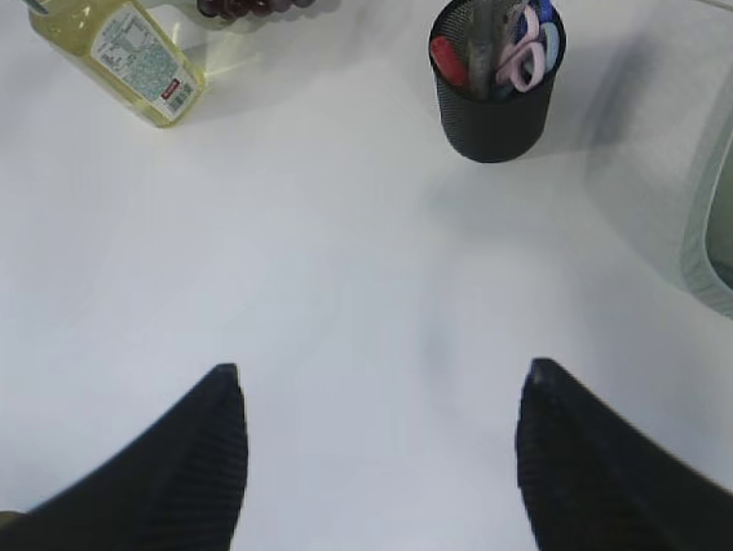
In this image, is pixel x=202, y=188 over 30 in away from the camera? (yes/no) no
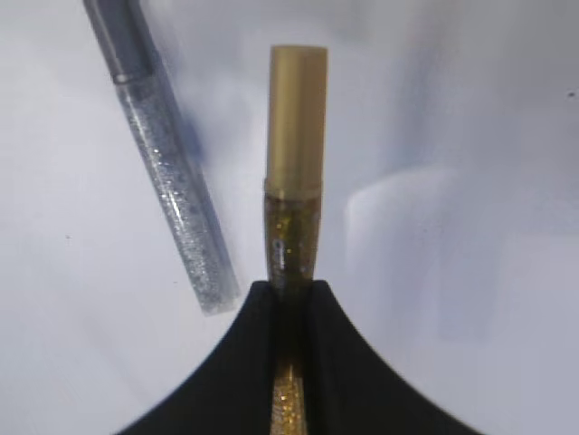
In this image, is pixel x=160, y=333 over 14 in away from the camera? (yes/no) no
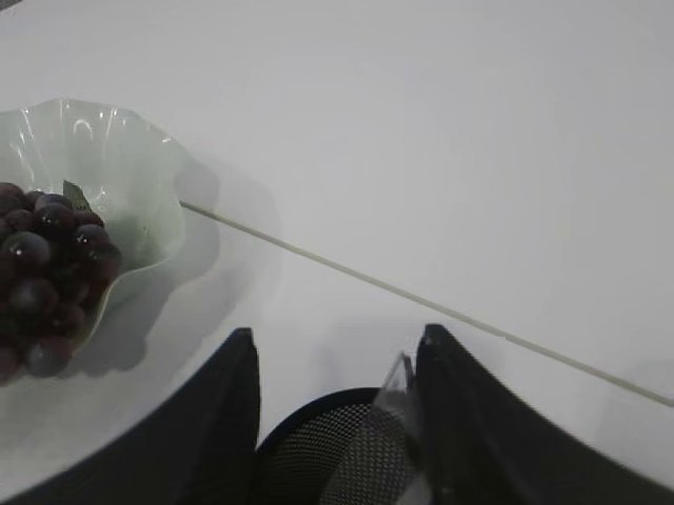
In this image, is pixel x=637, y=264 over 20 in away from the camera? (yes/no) no
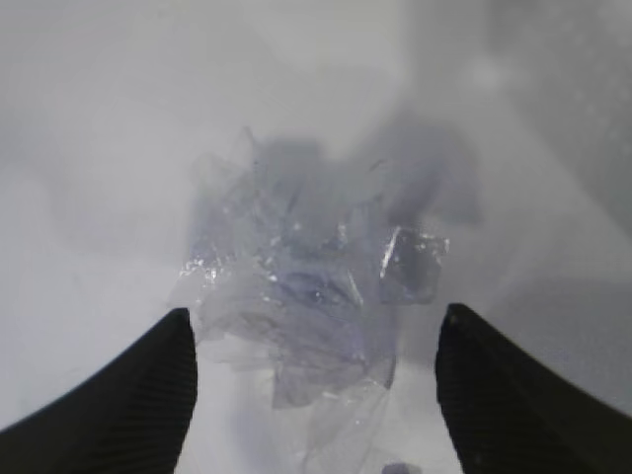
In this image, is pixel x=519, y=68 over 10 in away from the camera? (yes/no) no
